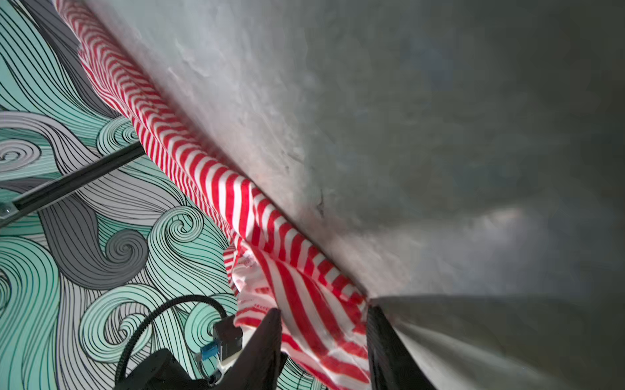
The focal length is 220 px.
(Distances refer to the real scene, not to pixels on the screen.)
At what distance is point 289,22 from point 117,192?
86.1 cm

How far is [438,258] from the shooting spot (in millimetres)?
47

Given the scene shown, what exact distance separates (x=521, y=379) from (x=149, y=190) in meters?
0.86

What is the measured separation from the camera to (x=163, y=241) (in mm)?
688

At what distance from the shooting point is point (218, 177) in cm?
13.3

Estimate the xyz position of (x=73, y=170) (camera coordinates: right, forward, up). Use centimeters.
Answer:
(-64.7, 64.1, 6.2)

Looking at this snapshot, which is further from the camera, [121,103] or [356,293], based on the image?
[121,103]

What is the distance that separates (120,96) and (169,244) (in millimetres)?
601

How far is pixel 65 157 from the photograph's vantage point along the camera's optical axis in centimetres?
59.7

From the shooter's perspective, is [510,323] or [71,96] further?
[71,96]

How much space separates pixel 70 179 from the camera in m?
0.65

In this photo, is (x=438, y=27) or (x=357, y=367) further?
(x=357, y=367)

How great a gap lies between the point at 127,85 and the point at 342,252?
20.7 cm

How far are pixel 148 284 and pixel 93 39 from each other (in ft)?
2.07

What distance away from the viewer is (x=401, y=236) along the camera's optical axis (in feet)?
0.17

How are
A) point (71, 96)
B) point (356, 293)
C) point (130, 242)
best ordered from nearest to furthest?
point (356, 293) → point (71, 96) → point (130, 242)

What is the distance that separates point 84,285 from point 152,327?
0.20m

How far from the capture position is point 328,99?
0.04 metres

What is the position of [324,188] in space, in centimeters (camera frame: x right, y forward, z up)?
(0.4, 6.7, 0.2)

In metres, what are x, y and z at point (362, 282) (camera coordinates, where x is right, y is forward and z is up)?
(0.020, 0.089, -0.033)

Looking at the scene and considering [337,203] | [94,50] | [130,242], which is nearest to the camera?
[337,203]

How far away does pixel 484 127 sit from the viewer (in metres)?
0.03

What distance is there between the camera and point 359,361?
9.8 centimetres
